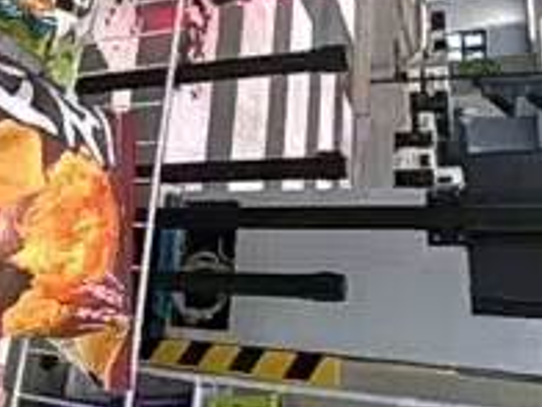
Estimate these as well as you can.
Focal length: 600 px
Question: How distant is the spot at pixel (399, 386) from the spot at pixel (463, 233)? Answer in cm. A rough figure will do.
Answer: 87

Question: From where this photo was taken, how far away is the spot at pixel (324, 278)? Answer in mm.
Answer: 1525

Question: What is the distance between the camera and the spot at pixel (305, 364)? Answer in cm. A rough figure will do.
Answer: 196

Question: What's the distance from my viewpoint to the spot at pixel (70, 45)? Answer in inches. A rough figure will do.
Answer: 15

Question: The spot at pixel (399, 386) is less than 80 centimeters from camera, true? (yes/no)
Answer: No.

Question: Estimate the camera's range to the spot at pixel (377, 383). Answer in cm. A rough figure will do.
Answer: 197

